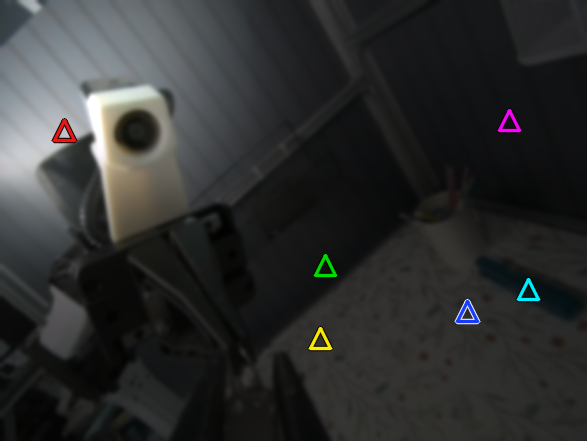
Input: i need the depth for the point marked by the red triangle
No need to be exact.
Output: 55 cm
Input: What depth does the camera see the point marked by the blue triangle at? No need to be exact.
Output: 56 cm
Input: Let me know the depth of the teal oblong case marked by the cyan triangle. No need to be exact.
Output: 50 cm
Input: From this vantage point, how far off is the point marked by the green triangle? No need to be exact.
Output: 86 cm
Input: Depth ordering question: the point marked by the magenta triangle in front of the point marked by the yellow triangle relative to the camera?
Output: yes
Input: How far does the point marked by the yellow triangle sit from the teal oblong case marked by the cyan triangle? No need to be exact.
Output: 40 cm
